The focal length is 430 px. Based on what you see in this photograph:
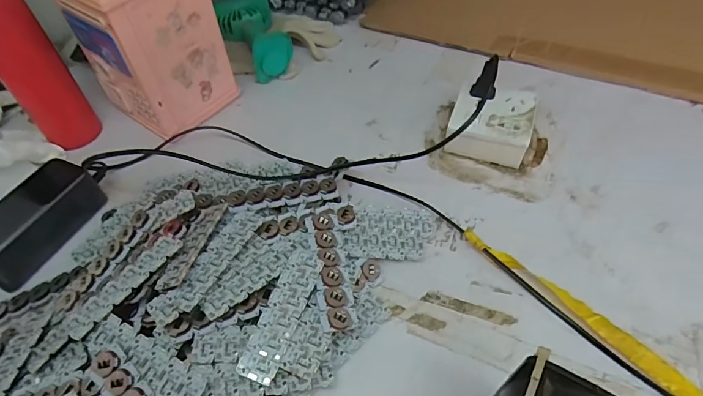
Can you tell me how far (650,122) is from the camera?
521 millimetres

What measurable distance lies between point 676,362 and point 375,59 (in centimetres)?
49.4

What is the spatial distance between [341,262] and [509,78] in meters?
0.38

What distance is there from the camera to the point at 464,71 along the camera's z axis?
59.9 centimetres

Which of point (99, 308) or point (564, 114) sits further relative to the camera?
point (564, 114)

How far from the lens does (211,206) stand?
42.7cm

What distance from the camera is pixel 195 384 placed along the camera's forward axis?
302mm

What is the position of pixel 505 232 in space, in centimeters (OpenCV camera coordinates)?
(15.3, 3.5, 42.9)

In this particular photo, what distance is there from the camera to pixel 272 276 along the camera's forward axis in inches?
14.19

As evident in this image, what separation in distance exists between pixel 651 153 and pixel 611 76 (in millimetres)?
141

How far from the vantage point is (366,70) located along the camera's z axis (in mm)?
615

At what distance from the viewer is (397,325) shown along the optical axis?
36.8 cm

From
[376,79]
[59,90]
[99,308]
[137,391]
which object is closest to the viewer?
[137,391]

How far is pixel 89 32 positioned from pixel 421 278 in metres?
0.44

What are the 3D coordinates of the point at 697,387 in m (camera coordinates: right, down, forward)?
(0.257, 0.141, 0.321)

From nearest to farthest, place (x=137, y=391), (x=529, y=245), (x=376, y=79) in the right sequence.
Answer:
(x=137, y=391) → (x=529, y=245) → (x=376, y=79)

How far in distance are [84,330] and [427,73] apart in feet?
1.66

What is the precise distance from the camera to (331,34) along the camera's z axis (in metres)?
0.67

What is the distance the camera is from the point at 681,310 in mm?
376

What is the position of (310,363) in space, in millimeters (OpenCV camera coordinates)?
(-32, 127, 322)

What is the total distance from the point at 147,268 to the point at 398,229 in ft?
0.76

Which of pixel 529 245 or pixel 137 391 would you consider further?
pixel 529 245

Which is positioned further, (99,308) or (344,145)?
(344,145)
